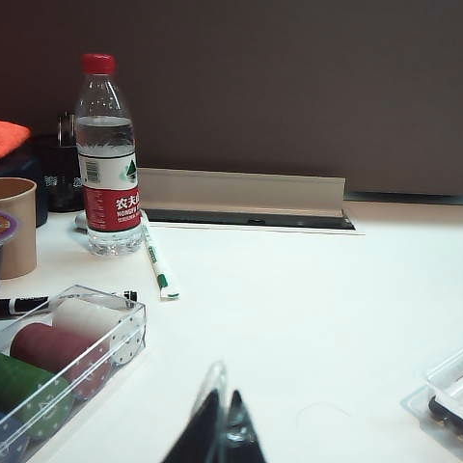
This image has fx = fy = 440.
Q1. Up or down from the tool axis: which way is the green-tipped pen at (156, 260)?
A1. down

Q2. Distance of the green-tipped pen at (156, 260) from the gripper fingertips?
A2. 43.4 cm

